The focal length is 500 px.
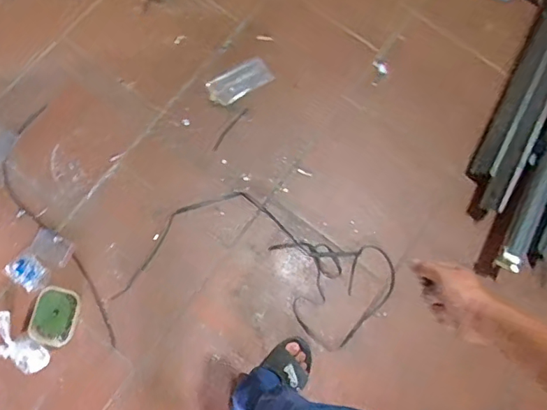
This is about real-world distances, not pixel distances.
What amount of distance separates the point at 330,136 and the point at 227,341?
67.2 centimetres

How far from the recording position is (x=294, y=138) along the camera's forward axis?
1486 mm

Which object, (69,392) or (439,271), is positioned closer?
(439,271)

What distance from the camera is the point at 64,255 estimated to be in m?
1.260

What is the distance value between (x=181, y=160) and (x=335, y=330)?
628mm

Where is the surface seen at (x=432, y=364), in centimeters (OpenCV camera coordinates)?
(40.8, 41.7, 140.9)

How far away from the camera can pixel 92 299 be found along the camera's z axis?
49.23 inches

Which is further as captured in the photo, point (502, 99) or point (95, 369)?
point (502, 99)

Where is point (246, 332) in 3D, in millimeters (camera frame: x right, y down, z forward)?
(-77, 337, 1336)

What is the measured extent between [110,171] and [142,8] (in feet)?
1.840

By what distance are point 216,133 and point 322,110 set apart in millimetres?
329

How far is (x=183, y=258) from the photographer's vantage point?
1.340 metres

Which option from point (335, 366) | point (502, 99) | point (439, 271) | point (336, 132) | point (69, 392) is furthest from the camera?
point (502, 99)

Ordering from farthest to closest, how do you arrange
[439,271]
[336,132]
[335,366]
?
[336,132], [335,366], [439,271]

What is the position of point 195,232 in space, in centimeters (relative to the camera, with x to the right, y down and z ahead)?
(-21.8, 7.6, 137.0)

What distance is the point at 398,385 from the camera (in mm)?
1373

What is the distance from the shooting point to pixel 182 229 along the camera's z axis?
4.474ft

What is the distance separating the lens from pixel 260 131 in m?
1.465

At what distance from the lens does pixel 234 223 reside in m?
1.395

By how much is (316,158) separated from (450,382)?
68.6 centimetres

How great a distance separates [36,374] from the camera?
119.1 centimetres

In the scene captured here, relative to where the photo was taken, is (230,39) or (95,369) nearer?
(95,369)

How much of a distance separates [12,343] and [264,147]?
0.863 meters
